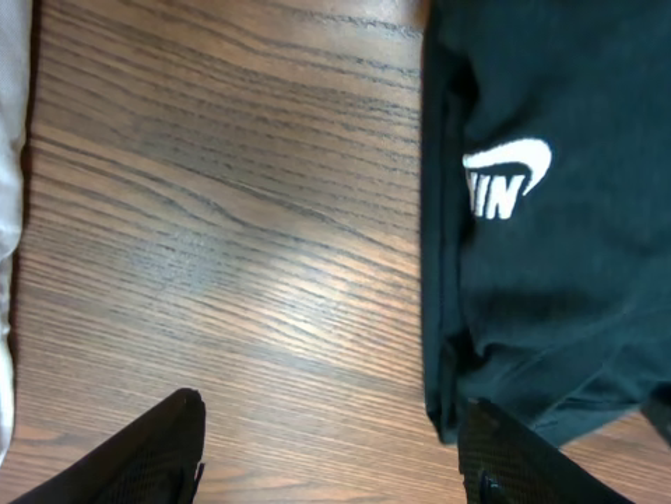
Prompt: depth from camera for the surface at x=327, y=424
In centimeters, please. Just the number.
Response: 23.6

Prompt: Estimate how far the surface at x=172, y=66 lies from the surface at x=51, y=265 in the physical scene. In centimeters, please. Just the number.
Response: 9.6

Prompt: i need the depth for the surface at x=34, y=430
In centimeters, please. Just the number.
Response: 22.9

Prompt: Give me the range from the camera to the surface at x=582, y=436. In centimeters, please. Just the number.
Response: 24.6

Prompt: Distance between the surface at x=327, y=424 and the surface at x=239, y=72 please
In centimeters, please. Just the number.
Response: 17.5

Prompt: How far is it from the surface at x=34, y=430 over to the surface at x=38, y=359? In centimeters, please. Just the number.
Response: 5.2

